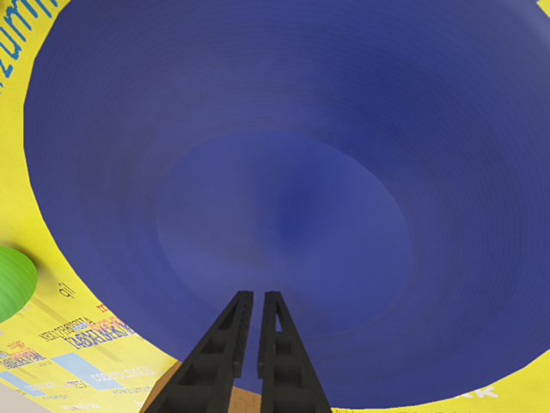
**Question:** Which is closest to the pincers, the plate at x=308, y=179 or the surface at x=51, y=245?
**Answer:** The plate

**Question:** Which is closest to the pincers, the surface at x=314, y=319 or the surface at x=44, y=32?
**Answer:** The surface at x=314, y=319

